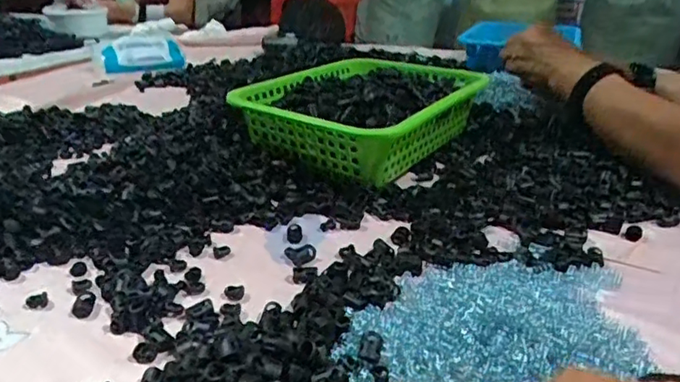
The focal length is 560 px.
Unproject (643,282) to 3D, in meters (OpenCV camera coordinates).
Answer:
(0.242, 0.073, 0.448)

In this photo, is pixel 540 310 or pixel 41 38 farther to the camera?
pixel 41 38

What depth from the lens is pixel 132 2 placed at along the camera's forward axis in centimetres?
161.6

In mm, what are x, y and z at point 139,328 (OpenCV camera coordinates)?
(-137, 94, 384)

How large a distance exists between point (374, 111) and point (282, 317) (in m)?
0.304

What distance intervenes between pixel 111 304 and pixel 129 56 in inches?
28.58

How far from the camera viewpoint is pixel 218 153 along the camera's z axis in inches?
23.18

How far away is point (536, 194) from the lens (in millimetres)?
555

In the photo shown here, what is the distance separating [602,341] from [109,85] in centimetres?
85.6

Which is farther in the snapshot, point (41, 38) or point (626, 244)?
point (41, 38)

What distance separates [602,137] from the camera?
1.995 feet

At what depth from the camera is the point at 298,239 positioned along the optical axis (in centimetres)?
50.2

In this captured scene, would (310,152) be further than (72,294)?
Yes

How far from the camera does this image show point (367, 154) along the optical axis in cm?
54.8

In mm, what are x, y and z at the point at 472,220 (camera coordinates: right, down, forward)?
(124, 27, 526)

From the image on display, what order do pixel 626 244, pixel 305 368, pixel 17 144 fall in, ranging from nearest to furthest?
pixel 305 368, pixel 626 244, pixel 17 144

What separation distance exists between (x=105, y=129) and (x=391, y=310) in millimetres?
515

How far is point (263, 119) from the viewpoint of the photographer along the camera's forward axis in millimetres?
594

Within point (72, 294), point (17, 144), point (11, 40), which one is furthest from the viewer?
point (11, 40)

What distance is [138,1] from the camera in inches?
63.21

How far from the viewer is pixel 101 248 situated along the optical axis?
18.54 inches

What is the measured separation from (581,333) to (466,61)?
2.513ft

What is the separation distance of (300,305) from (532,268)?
0.187 meters
